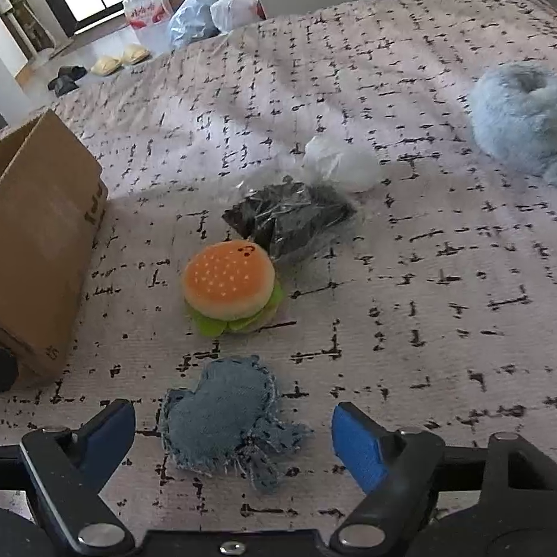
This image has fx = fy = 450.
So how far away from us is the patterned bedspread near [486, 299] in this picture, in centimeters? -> roughly 20.9 centimeters
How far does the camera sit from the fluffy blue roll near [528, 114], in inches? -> roughly 8.4 inches
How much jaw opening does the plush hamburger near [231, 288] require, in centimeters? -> roughly 5.0 centimeters
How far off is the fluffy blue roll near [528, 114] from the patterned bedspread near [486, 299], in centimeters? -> roughly 12.6 centimeters
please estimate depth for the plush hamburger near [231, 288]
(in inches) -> roughly 9.1 inches
